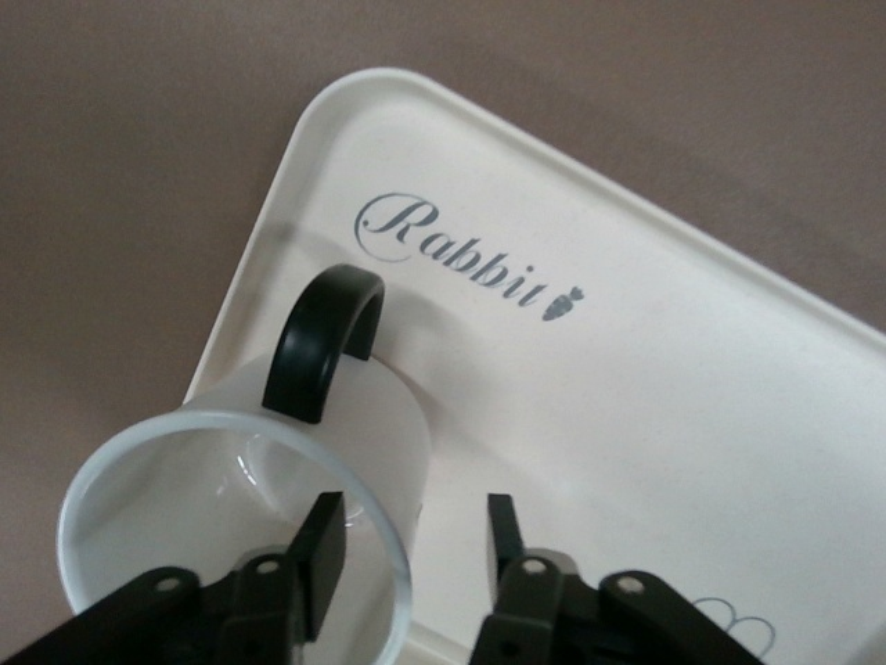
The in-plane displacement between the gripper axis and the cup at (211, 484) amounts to 3.0 in left and 0.2 in up.
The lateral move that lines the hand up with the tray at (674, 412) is 3.8 in right.
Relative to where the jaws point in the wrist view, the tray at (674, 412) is 1.2 in up.
